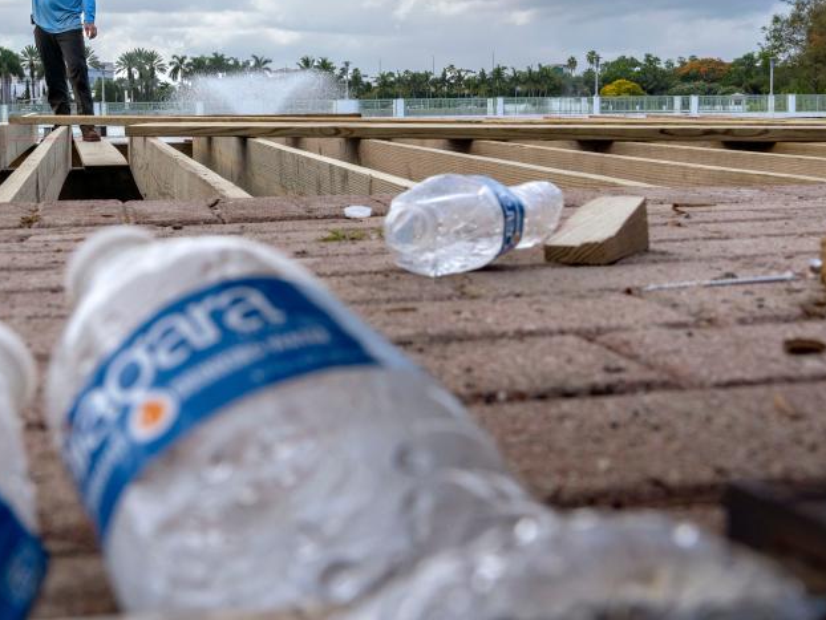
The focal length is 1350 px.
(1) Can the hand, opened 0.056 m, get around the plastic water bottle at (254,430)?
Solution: No.
